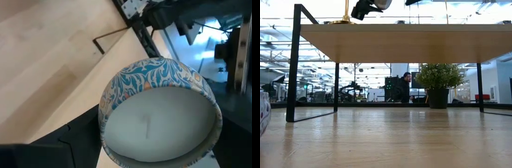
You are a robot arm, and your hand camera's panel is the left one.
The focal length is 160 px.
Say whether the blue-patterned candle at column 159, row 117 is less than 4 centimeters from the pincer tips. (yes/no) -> yes
